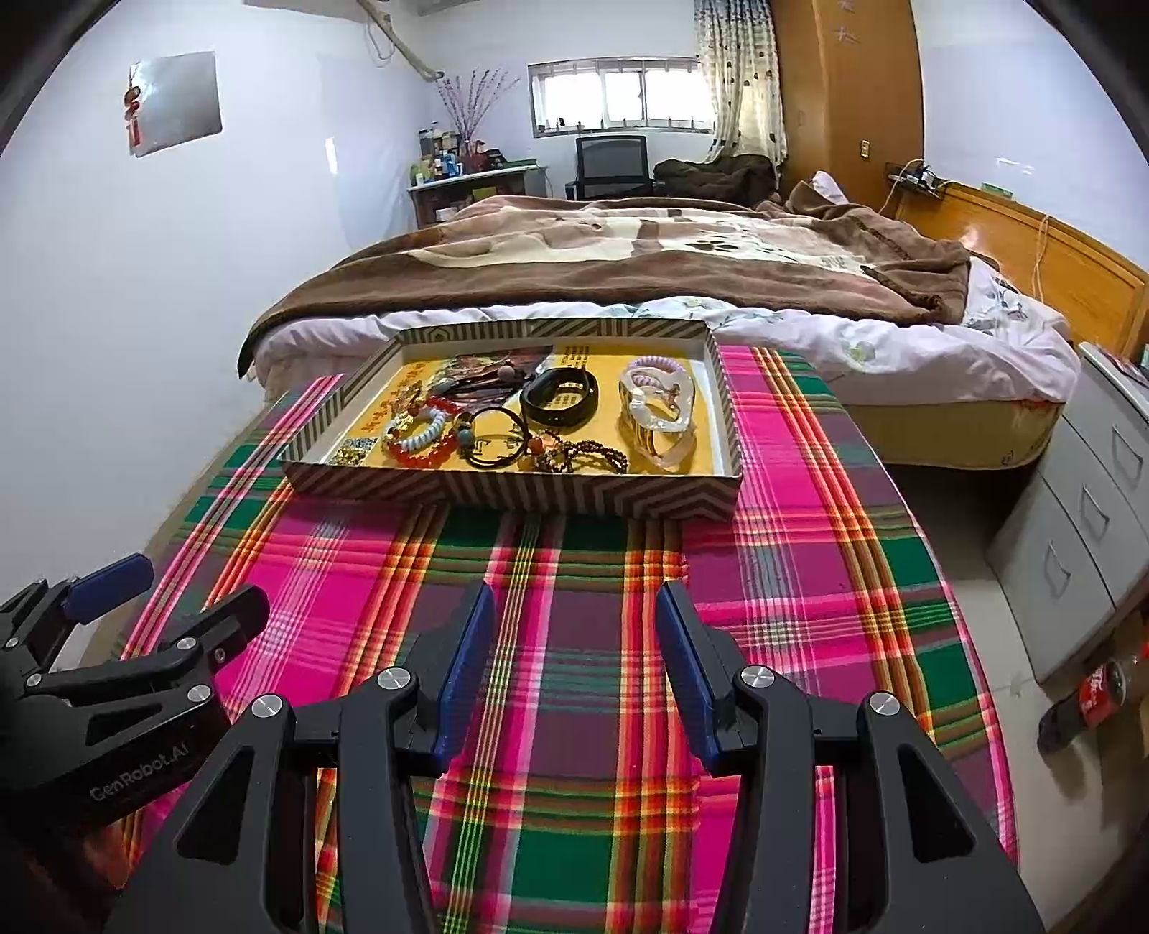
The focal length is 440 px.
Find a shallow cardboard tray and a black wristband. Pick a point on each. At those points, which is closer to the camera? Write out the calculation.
Shallow cardboard tray: pixel (596, 494), depth ≈ 24.8 cm
Black wristband: pixel (544, 387), depth ≈ 34.8 cm
Comparison: 24.8 < 34.8
Closer: shallow cardboard tray
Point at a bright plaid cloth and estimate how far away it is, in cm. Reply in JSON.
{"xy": [576, 812], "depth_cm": 14.1}
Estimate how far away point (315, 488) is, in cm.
29.3
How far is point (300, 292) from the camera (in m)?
0.751
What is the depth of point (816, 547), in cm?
22.7
